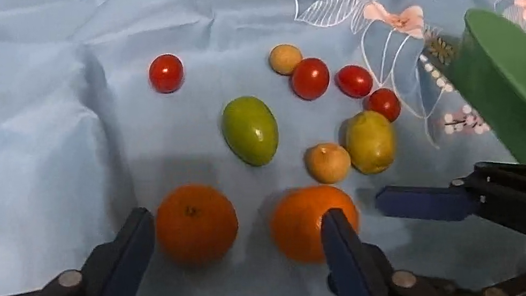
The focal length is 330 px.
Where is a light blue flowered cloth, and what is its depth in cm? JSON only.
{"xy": [8, 130], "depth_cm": 17.3}
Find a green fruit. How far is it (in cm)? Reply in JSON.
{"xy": [249, 125], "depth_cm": 19.8}
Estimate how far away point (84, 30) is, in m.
0.25
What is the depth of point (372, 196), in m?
0.21
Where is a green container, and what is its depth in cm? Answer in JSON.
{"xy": [502, 69], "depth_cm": 19.5}
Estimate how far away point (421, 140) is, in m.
0.24
